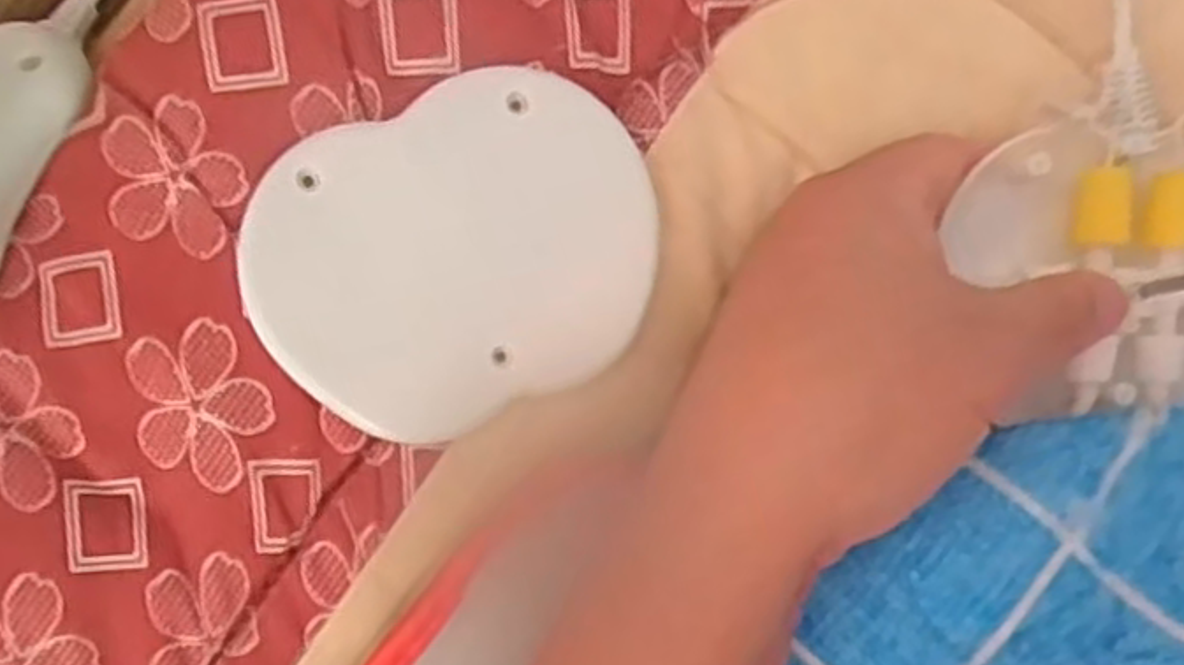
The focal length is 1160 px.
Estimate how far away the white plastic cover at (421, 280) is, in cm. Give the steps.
Endpoints: (262, 343), (647, 167)
Real span: about 10.8 cm
Span in pixels = sqrt((647 - 262)^2 + (343 - 167)^2) = 423 px
Distance = focal length * real span / span in pixels = 1160 * 10.8 / 423 = 29.6 cm
